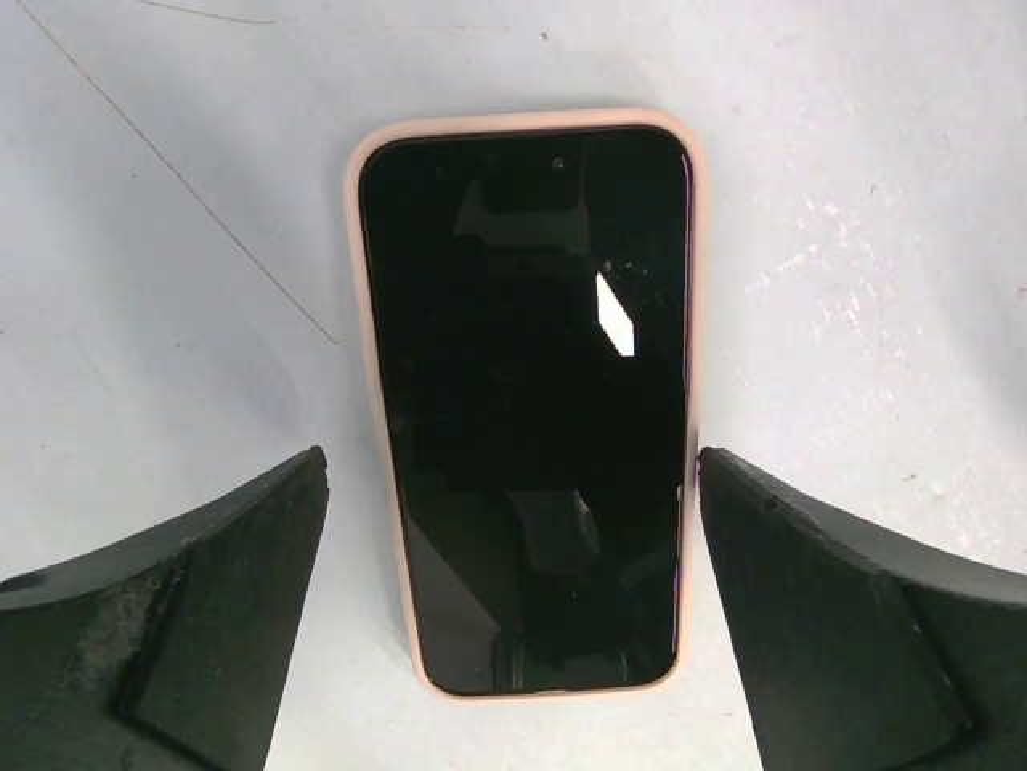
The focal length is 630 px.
the phone near [525, 400] grasp width = 7.4 cm
estimated depth of the phone near [525, 400] = 14.4 cm
